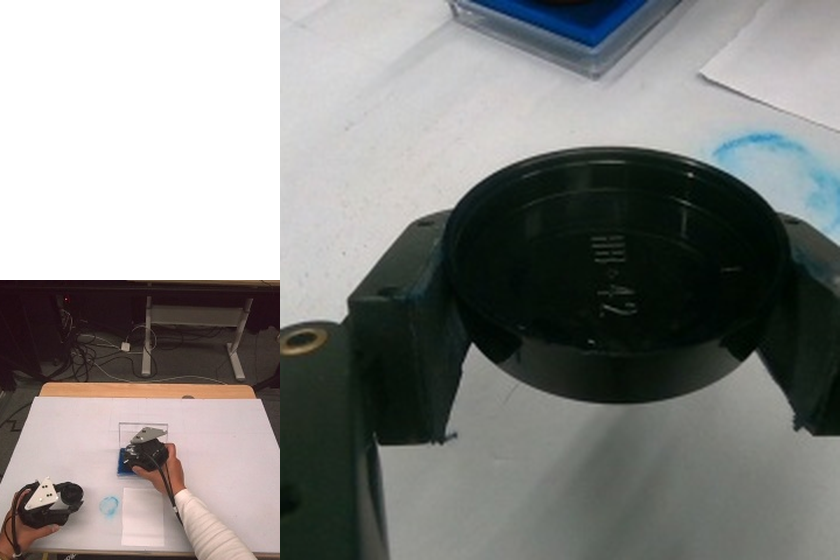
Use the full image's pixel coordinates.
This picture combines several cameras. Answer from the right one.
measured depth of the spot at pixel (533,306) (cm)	9.7
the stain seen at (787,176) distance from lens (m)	0.166
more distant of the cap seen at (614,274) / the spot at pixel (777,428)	spot at pixel (777,428)
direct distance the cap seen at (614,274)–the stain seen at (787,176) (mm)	98
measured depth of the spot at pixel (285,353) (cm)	6.9
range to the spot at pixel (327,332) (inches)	2.8
